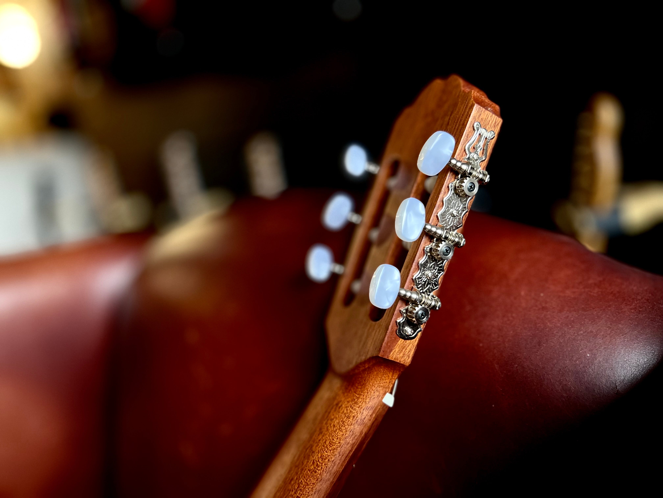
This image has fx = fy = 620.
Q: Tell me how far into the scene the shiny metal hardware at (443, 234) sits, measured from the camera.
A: 0.284 m.
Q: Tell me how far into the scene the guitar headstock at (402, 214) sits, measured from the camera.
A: 0.280 m.
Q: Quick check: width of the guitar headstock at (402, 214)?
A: 0.064 m.
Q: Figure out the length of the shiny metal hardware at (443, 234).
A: 0.105 m.
